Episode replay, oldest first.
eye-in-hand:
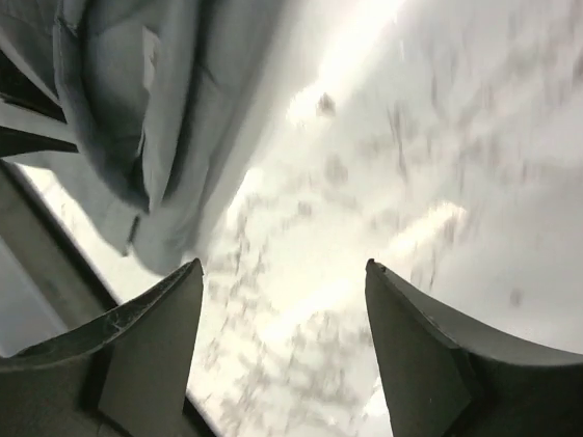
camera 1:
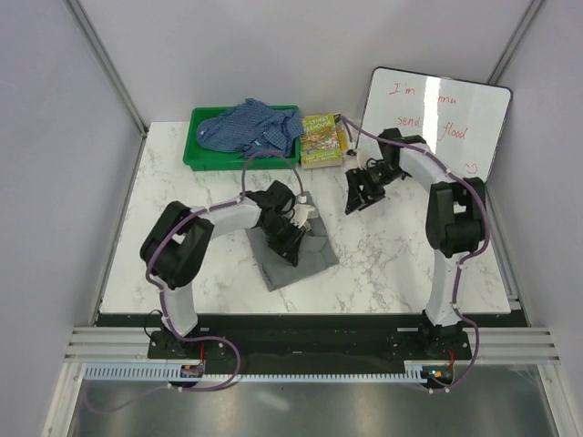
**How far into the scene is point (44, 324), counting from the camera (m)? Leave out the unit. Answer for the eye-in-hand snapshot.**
0.529

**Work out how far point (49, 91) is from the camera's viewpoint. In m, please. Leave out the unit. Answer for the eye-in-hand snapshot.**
0.234

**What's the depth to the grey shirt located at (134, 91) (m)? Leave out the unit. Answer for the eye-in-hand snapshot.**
0.234

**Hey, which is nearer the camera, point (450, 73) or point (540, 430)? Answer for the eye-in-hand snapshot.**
point (540, 430)

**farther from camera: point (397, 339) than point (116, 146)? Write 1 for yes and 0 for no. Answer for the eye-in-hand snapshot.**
0

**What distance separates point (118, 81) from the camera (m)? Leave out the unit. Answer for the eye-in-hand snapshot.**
0.235

